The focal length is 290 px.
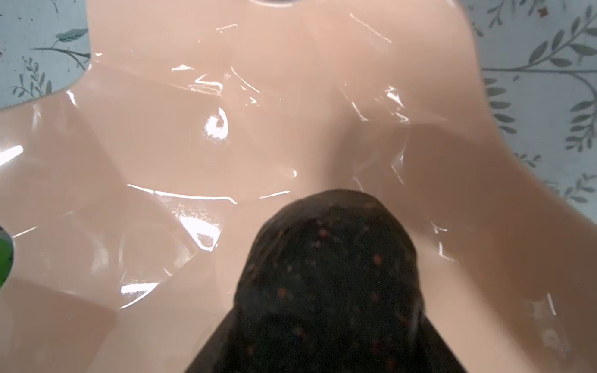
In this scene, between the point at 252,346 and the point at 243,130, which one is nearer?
the point at 252,346

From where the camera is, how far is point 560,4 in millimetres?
107

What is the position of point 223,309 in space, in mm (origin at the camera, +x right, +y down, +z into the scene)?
(-39, 60, 166)

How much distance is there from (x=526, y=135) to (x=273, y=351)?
0.132 m

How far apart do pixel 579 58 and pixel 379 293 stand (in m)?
0.131

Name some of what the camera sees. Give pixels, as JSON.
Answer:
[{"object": "dark avocado", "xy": [327, 265]}]

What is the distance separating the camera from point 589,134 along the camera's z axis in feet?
0.367

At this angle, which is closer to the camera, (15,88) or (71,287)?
(71,287)

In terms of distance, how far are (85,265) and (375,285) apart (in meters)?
0.143

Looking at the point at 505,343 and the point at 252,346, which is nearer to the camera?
the point at 252,346

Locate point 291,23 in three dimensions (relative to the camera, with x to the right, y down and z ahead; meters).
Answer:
(-0.002, -0.052, 0.096)

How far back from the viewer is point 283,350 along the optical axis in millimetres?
71

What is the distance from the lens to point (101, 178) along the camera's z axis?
0.457ft

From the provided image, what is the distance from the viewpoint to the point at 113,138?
132 mm

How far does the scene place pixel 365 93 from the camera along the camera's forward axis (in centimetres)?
10.6

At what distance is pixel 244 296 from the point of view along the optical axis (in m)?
0.078

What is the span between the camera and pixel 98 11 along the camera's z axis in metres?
0.103

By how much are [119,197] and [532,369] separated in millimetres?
179
